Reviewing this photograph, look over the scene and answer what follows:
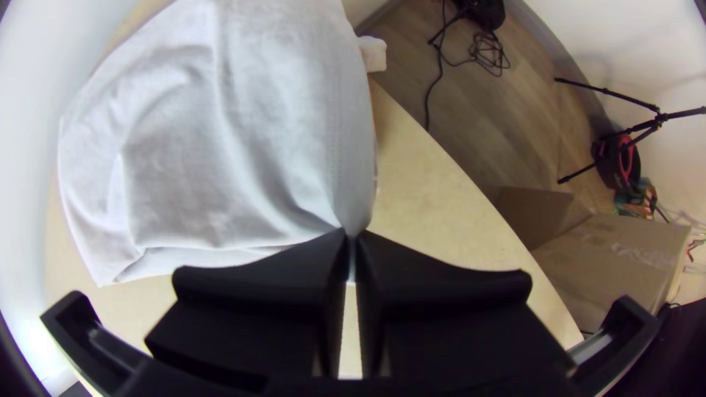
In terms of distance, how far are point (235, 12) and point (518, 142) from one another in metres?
1.269

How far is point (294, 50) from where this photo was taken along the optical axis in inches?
5.01

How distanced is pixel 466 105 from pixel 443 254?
3.403ft

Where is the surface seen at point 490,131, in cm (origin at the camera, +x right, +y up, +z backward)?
(64.2, 17.0, -103.4)

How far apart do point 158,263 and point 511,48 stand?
5.016 ft

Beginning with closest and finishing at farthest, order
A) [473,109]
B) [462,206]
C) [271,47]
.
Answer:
1. [271,47]
2. [462,206]
3. [473,109]

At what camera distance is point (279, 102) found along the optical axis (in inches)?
5.31

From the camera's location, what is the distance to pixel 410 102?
1.025 meters

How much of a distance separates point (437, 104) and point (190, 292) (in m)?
1.112

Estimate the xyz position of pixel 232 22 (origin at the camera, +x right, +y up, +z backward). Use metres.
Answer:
(-0.079, 0.096, -0.133)

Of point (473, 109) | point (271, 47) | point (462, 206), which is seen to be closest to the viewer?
point (271, 47)

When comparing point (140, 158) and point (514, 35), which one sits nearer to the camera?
point (140, 158)

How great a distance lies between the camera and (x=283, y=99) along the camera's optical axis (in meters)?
0.134

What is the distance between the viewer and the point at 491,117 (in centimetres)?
103.5

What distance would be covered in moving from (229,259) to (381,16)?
116.6 centimetres

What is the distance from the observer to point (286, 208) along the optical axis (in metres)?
0.139

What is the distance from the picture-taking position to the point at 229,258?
0.492 ft

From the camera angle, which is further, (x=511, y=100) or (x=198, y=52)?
(x=511, y=100)

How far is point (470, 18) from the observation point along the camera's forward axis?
0.998m

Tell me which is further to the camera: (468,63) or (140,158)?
(468,63)

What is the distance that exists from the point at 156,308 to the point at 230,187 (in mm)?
169

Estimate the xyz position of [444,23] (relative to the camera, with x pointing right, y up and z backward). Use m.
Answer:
(0.453, 0.705, -1.030)

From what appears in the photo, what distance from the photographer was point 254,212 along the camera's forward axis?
14.5 centimetres
